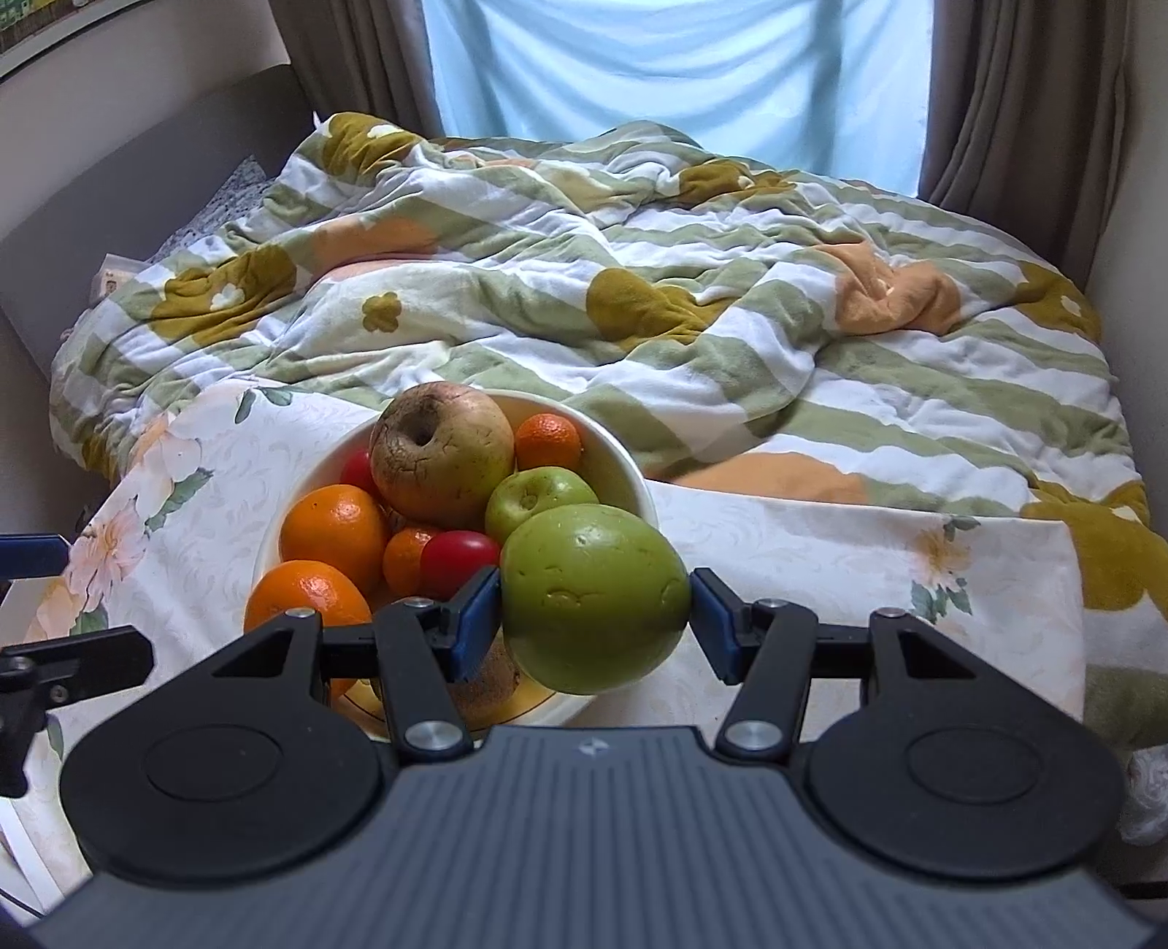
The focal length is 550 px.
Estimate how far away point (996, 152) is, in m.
0.774
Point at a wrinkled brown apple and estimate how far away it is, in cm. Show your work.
Location: (439, 443)
Edges: (425, 523), (457, 384)
Size in pixels = sqrt((457 - 425)^2 + (523 - 384)^2) = 143 px
Physical size ≈ 6.6 cm
Distance = focal length * physical size / size in pixels = 550 * 6.6 / 143 = 25.4 cm
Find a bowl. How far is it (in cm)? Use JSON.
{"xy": [610, 469], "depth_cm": 25.9}
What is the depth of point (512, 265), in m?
0.758
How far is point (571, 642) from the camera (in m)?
0.117
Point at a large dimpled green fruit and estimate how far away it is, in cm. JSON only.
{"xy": [593, 588], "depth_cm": 11.8}
